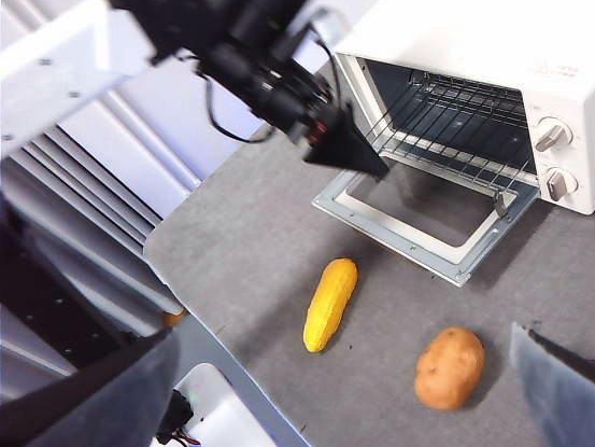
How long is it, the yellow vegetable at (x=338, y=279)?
134 mm.
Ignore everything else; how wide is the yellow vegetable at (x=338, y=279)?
43 mm.
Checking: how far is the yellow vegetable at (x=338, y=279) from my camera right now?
646 mm.
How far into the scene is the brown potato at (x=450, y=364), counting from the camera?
501 mm.
